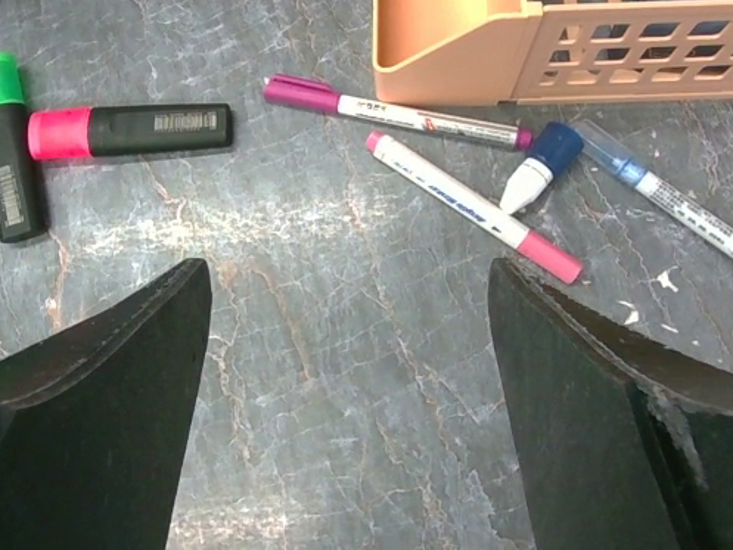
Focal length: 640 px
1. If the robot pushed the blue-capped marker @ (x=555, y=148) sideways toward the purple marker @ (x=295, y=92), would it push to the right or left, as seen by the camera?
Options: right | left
left
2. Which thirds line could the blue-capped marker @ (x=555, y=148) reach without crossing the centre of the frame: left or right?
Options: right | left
right
